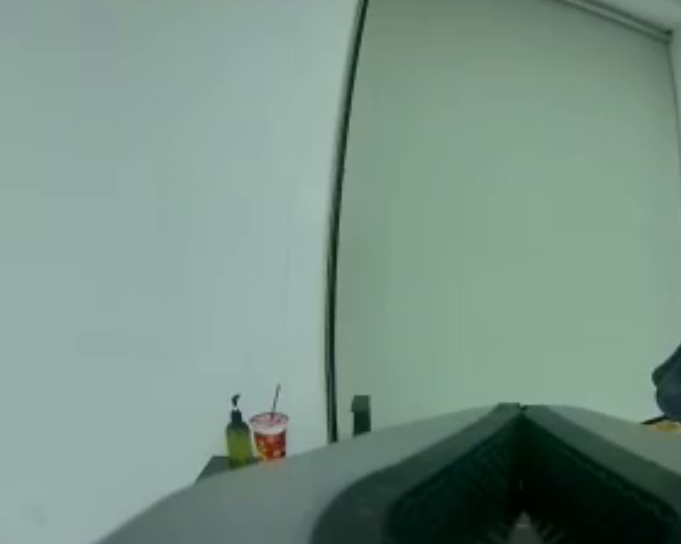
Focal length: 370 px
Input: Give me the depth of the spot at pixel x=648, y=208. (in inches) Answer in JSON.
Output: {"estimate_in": 44.4}
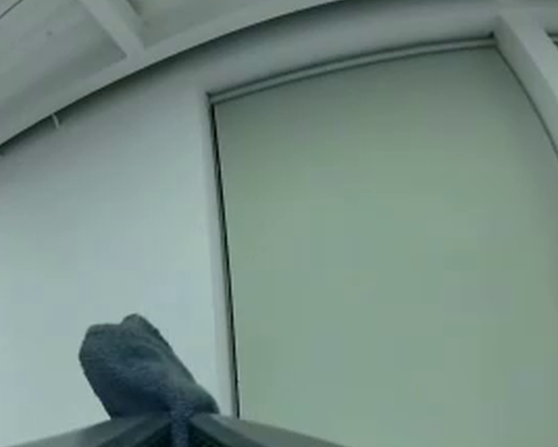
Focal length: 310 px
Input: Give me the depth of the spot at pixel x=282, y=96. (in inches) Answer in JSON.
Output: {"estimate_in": 59.7}
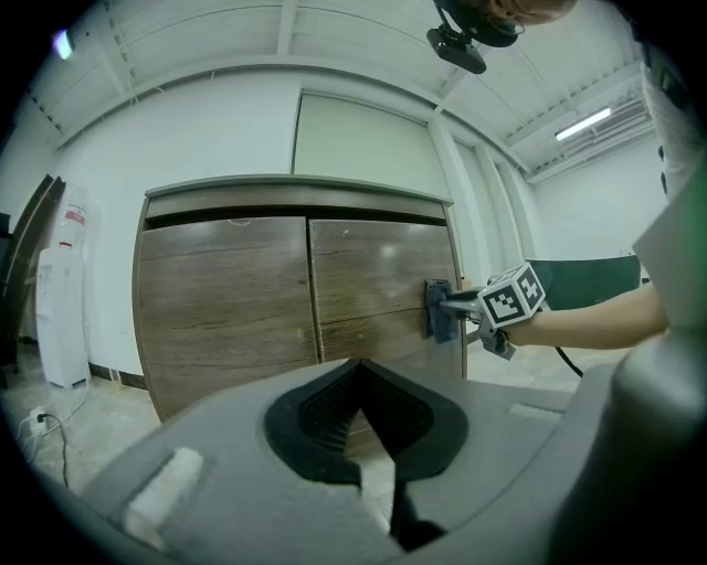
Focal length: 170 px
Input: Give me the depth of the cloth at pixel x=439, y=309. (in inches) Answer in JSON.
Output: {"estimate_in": 13.6}
